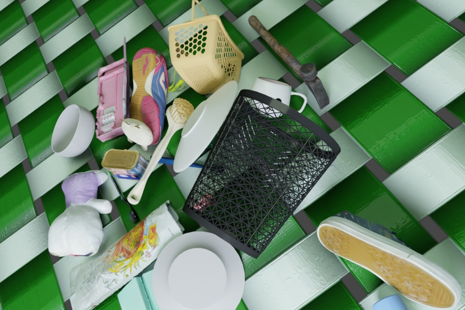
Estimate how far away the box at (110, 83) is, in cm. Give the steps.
Edges: (124, 37), (121, 134)
Actual size parallel to the image plane ≈ 24.8 cm
Size in pixels = sqrt((124 - 121)^2 + (134 - 37)^2) = 97 px
Focal length ≈ 480 px
Distance = focal length * actual size / size in pixels = 480 * 24.8 / 97 = 122.7 cm
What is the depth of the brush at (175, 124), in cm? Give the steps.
Edges: (186, 99), (127, 200)
Actual size parallel to the image plane ≈ 26.0 cm
Size in pixels = sqrt((186 - 127)^2 + (200 - 99)^2) = 117 px
Distance = focal length * actual size / size in pixels = 480 * 26.0 / 117 = 106.7 cm
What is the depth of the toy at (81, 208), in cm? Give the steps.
Edges: (94, 170), (70, 255)
Actual size parallel to the image plane ≈ 19.8 cm
Size in pixels = sqrt((94 - 70)^2 + (255 - 170)^2) = 88 px
Distance = focal length * actual size / size in pixels = 480 * 19.8 / 88 = 108.0 cm
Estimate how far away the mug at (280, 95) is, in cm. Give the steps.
Edges: (251, 89), (306, 104)
Actual size parallel to the image plane ≈ 12.3 cm
Size in pixels = sqrt((306 - 251)^2 + (104 - 89)^2) = 57 px
Distance = focal length * actual size / size in pixels = 480 * 12.3 / 57 = 103.6 cm
